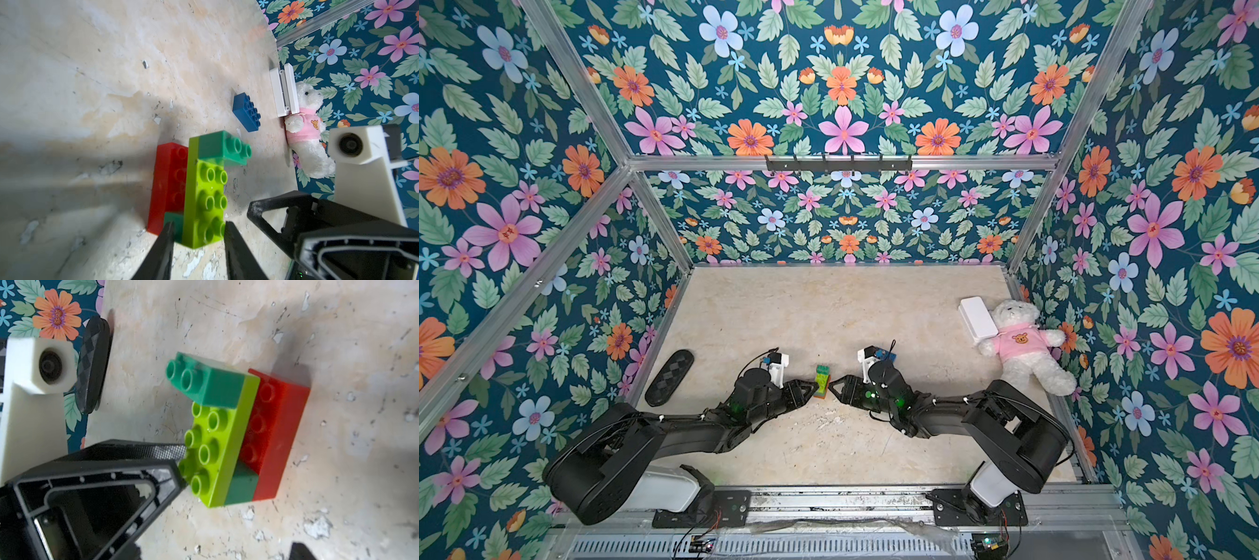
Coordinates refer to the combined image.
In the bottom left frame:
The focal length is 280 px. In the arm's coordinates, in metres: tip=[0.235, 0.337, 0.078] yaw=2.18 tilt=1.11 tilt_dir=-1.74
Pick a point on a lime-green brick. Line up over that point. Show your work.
Lime-green brick: pixel (210, 437)
Spot straight below the gripper: (326, 533)
Gap right in the picture ≈ -0.026 m
Gap up in the picture ≈ 0.041 m
Picture right, in the arm's axes = (cos(yaw), sin(yaw)) = (cos(2.18), sin(2.18)) = (-0.572, 0.820)
Picture up, in the arm's axes = (-sin(yaw), cos(yaw)) = (-0.820, -0.572)
Move = gap right * picture right + gap up * picture up = -0.026 * (-0.572, 0.820) + 0.041 * (-0.820, -0.572) = (-0.019, -0.045) m
Target = tip + move = (0.235, 0.337) + (-0.019, -0.045) = (0.216, 0.292) m
Length of the move = sqrt((-0.019)^2 + (-0.045)^2) = 0.049 m
Lined up already (within 0.02 m)? 0.049 >= 0.02, so no
